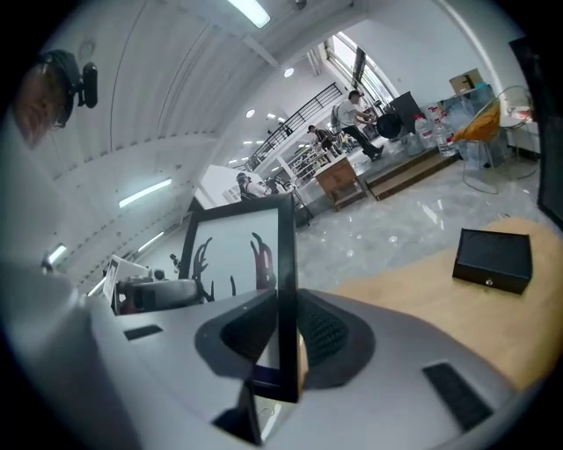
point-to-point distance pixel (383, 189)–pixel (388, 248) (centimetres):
105
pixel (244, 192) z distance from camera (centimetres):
220
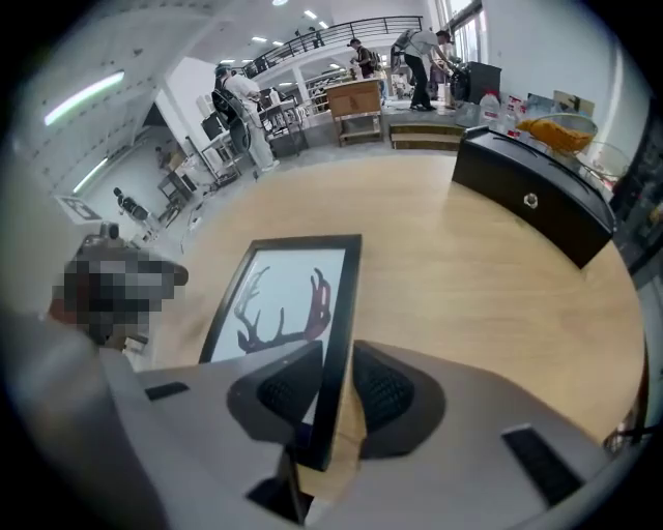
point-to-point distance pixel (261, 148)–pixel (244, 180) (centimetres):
60
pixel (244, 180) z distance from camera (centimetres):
202
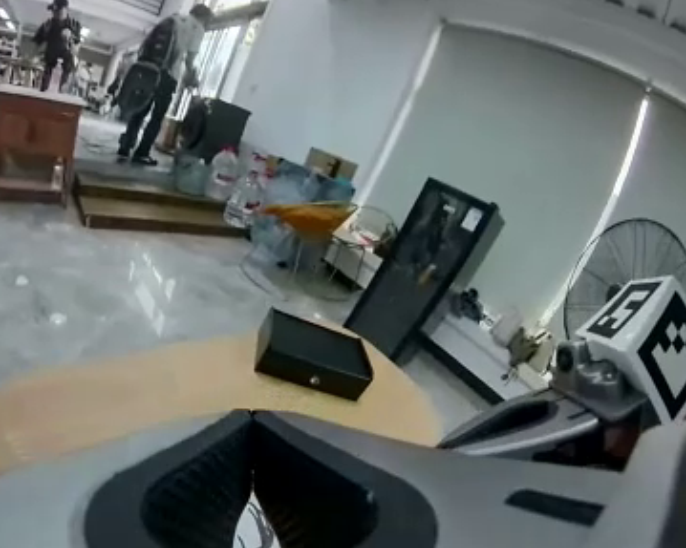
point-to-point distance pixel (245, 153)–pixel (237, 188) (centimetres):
89
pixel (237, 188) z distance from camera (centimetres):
236
